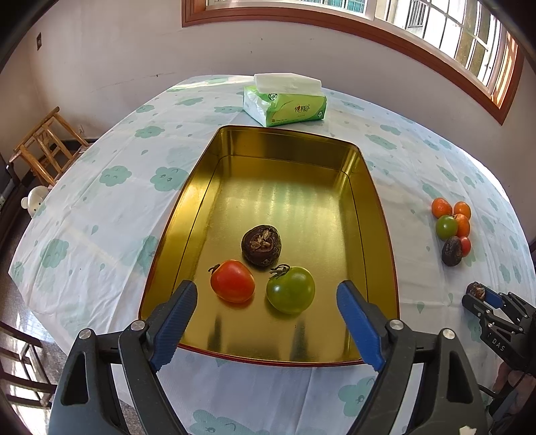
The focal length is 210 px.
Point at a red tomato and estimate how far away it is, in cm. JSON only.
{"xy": [232, 281], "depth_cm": 14.7}
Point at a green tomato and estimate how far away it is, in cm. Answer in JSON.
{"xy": [290, 289], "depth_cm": 14.3}
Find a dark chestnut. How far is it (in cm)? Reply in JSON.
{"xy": [261, 245], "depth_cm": 17.3}
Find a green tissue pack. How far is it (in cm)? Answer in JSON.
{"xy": [285, 103], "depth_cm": 29.9}
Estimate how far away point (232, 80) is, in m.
0.490
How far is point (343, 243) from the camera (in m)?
0.205
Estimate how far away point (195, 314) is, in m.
0.154
